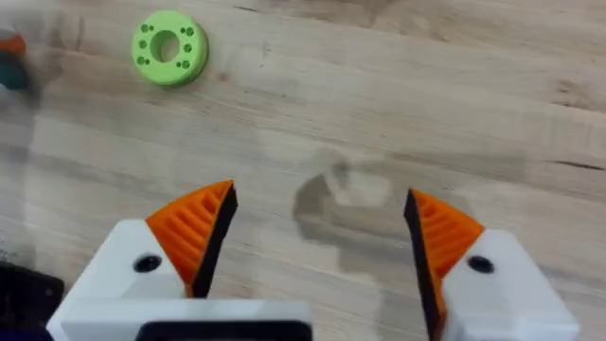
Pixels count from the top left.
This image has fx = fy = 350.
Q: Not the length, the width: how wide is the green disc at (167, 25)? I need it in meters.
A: It's about 0.090 m across.
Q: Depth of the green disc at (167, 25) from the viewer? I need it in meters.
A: The camera is 0.407 m from the green disc at (167, 25).
